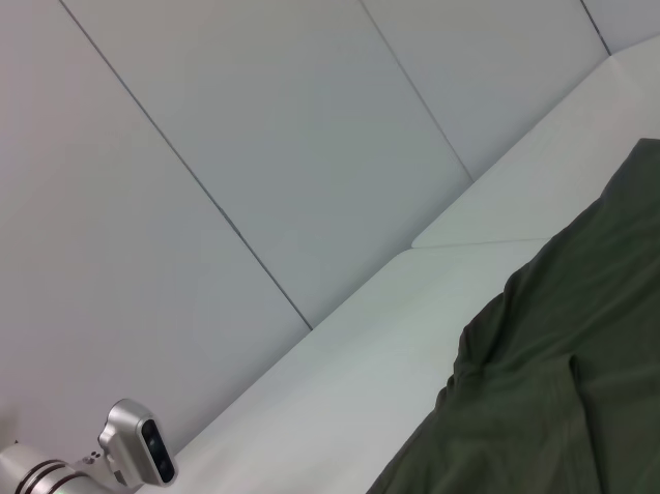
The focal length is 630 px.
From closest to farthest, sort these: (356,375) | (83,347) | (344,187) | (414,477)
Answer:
(414,477) → (356,375) → (83,347) → (344,187)

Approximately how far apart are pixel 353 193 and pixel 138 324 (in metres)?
0.38

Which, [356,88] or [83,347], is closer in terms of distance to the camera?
[83,347]

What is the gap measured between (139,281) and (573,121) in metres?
0.70

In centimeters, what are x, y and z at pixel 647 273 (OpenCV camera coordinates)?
(26.7, 2.3, 53.1)

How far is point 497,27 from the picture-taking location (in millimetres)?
1089

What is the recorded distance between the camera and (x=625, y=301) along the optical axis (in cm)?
51.6

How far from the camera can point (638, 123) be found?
0.82m

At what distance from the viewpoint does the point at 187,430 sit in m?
0.89

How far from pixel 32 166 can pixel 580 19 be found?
3.112ft

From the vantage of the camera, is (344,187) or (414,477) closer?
(414,477)

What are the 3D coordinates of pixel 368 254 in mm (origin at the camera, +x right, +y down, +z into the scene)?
(62, 12, 1011)

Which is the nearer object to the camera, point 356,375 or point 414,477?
point 414,477

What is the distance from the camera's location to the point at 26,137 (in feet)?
2.66

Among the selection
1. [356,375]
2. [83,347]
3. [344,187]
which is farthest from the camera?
[344,187]

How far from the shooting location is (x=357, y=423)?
2.062 ft

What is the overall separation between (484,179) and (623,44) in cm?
38.5

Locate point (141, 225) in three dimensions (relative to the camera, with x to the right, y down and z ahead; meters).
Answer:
(-0.259, -0.030, 0.871)

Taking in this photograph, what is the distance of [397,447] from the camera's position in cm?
54.9

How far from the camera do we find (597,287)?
55.7cm

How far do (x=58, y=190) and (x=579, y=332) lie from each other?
2.147 ft

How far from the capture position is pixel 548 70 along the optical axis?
113.1cm

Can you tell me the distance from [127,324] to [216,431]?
188 millimetres
